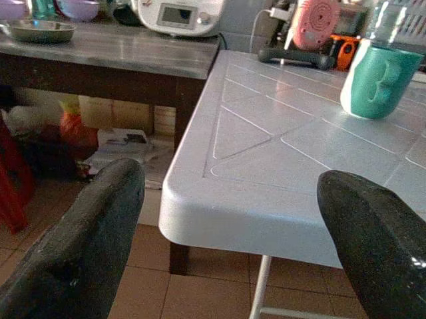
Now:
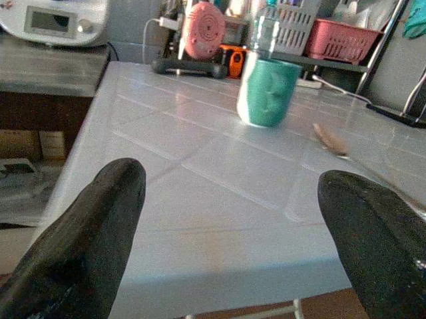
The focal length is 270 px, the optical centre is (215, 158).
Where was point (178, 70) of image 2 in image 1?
[282, 60]
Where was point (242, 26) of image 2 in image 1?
[359, 14]
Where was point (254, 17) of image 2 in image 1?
[376, 4]
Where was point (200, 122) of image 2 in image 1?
[300, 107]
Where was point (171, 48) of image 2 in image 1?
[278, 38]
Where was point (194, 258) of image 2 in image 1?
[283, 209]
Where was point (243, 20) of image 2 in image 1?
[362, 7]
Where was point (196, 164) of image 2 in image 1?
[292, 141]
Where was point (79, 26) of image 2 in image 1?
[198, 18]
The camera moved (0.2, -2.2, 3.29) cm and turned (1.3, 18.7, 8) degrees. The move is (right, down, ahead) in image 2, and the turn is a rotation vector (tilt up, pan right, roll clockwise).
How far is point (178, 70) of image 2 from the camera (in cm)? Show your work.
In image 1: (282, 60)
Lens distortion: small
Without the rotation = (282, 60) rotated by (-1.3, -18.7, -8) degrees = (179, 67)
Parallax in y = 67 − 70 = -3 px, too small to triangulate
Depth by eye ≈ 71.1 cm
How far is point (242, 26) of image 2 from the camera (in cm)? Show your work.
In image 1: (359, 14)
Lens distortion: small
Without the rotation = (359, 14) rotated by (-1.3, -18.7, -8) degrees = (241, 24)
Parallax in y = 24 − 26 = -2 px, too small to triangulate
Depth by eye ≈ 85.0 cm
